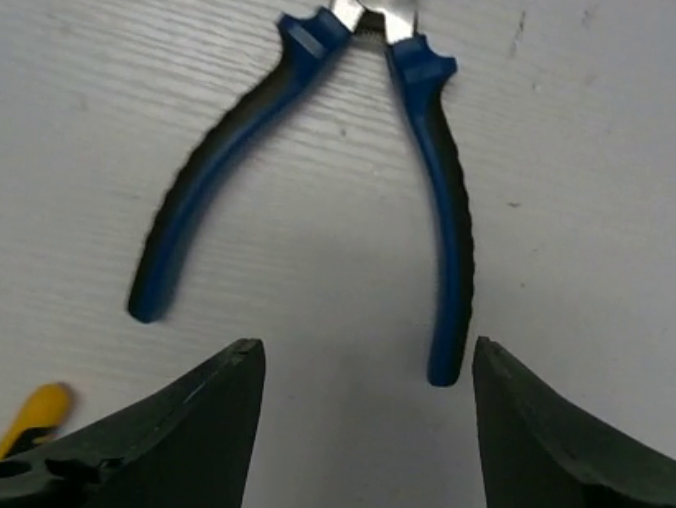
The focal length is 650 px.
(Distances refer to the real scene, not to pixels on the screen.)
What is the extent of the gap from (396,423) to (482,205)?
3.15 inches

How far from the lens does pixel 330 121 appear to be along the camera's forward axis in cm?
20.9

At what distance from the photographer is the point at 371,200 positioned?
0.696ft

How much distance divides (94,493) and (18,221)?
16.7cm

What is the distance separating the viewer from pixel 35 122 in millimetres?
210

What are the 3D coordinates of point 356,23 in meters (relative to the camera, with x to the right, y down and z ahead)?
(0.006, -0.068, 0.193)

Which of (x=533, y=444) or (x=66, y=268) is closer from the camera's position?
(x=533, y=444)

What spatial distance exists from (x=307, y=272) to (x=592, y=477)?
0.498ft

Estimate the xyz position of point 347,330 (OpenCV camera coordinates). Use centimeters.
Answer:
(0.3, 2.6, 21.7)

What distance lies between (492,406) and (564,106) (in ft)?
0.410

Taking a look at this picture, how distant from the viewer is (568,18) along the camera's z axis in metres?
0.205

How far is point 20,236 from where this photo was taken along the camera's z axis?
0.703 ft

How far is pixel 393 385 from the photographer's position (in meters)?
0.219

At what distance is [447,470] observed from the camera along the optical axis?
0.730ft

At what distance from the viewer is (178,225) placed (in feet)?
0.663

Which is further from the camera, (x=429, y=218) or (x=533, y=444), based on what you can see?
(x=429, y=218)
